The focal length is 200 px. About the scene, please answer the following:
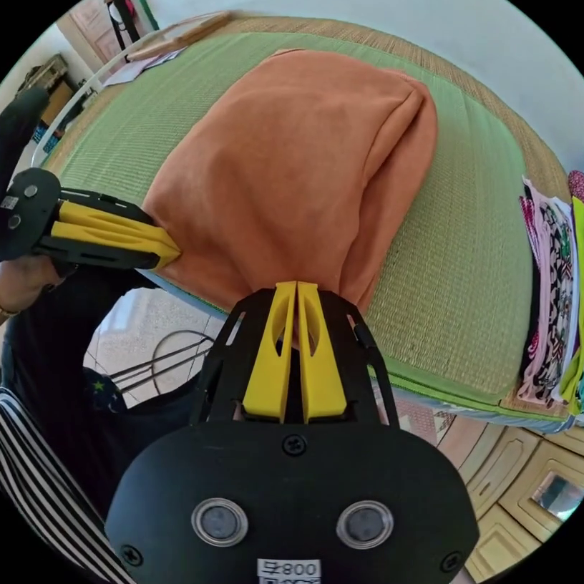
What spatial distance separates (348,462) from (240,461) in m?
0.028

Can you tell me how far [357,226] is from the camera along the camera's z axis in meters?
0.165

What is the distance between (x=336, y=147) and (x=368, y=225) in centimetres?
8.4

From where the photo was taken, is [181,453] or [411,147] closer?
[181,453]

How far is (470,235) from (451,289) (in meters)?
0.090

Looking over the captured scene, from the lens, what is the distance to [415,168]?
0.166 meters

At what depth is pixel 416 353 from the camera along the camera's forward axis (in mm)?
192

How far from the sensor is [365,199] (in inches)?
7.00

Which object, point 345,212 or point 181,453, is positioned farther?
point 345,212

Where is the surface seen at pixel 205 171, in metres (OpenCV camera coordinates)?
(-0.080, -0.110, 0.155)

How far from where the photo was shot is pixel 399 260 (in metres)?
0.208

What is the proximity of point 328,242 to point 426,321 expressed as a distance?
14.8 cm

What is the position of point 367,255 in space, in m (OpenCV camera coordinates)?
(0.067, -0.033, 0.169)

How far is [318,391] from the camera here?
0.065 metres

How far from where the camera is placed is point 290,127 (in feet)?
0.545

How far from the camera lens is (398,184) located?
6.64 inches

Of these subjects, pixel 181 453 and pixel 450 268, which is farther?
pixel 450 268

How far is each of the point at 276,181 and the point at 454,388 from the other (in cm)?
30.7

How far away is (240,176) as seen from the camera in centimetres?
16.3

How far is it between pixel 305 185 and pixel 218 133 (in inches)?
4.36

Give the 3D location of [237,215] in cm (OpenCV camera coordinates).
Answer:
(-4.7, -6.6, 16.3)
